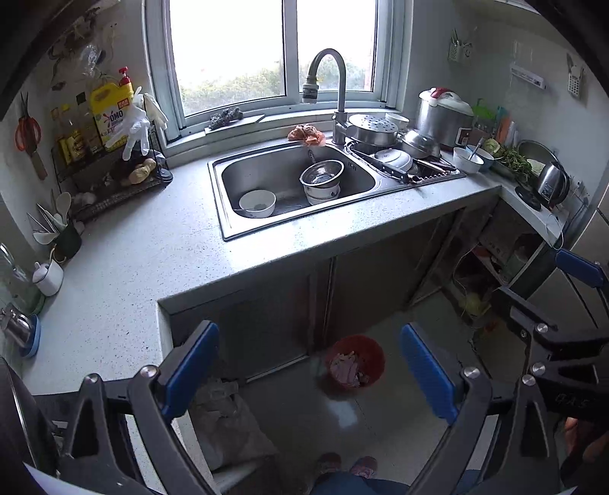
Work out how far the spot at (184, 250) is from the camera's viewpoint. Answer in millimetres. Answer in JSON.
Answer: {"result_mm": 420}
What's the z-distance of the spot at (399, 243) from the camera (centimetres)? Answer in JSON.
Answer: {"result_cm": 59.0}
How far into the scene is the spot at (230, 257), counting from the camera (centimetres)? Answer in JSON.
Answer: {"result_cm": 40.6}
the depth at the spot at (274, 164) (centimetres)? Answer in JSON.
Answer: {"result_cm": 76.4}
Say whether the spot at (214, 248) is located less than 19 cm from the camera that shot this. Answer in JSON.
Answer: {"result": false}
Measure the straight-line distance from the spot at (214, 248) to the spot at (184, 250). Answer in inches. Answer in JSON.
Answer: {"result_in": 2.6}
